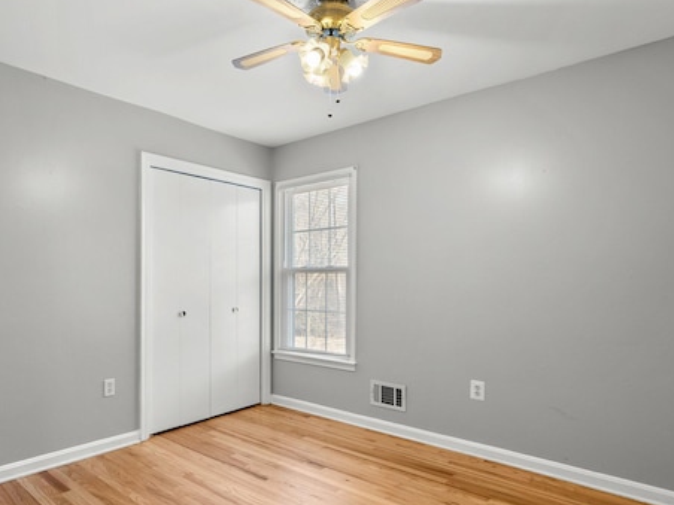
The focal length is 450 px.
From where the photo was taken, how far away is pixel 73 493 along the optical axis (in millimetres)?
2246

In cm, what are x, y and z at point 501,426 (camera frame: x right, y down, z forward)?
(105, 114, 298)

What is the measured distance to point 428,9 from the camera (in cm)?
223

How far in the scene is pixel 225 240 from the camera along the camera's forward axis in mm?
3803

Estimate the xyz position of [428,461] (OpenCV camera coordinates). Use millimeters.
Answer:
(587, 1368, 2937)

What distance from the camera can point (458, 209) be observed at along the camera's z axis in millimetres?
3234

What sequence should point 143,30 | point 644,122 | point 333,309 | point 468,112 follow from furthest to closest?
point 333,309 > point 468,112 > point 644,122 > point 143,30

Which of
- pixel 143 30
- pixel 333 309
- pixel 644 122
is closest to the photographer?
pixel 143 30

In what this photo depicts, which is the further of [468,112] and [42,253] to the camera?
[468,112]

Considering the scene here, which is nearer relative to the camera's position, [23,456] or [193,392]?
[23,456]

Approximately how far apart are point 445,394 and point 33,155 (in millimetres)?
3124

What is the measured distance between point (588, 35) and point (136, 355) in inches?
132

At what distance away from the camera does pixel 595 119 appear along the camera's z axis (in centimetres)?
280

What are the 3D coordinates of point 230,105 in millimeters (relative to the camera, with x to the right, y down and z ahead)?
(-782, -1062, 3226)

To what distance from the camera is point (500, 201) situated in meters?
3.08

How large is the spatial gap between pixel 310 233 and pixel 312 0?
219cm

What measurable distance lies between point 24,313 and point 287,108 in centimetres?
224

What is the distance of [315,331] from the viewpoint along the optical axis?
397 cm

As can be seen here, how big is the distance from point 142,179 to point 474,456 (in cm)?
301

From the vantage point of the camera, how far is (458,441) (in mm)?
3115

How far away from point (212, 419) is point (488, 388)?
7.12 feet

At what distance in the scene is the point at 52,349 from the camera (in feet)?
8.57
